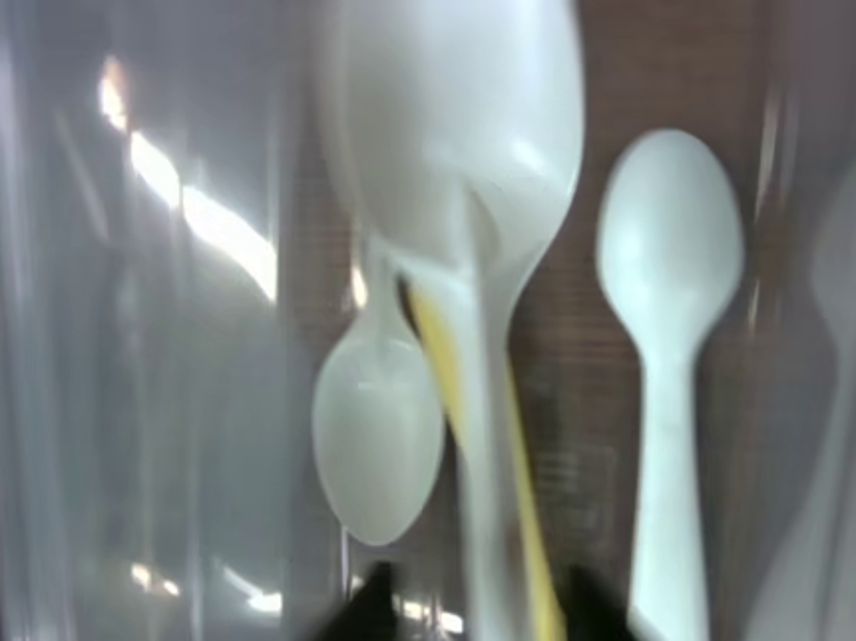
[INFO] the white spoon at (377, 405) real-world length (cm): 8.8
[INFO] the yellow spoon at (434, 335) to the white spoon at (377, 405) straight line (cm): 2.8
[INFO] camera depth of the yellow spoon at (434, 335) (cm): 17.7
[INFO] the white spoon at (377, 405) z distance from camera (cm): 18.7
